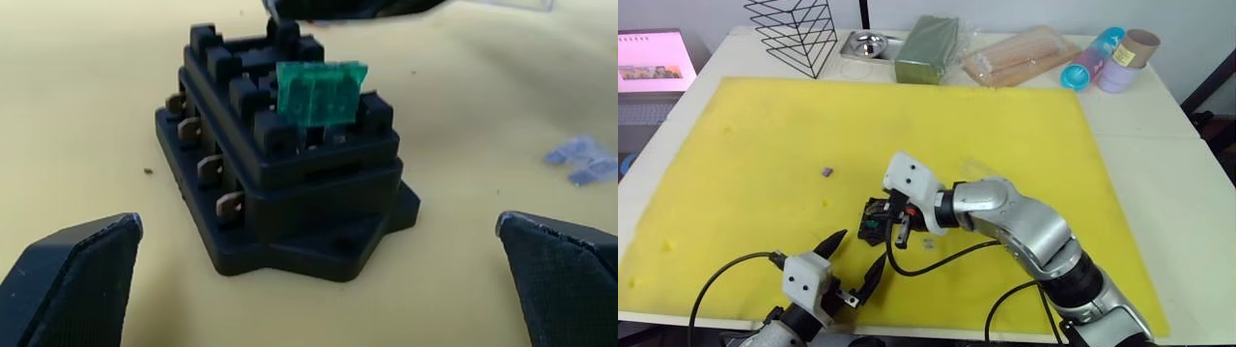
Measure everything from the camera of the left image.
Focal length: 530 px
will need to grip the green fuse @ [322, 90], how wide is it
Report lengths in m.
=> 0.018 m.
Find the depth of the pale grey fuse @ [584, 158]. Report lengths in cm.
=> 16.2 cm.
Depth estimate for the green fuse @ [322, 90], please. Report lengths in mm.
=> 107 mm.
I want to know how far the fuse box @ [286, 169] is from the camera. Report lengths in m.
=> 0.109 m.
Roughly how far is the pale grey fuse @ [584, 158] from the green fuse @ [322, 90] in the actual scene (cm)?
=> 10.3 cm.
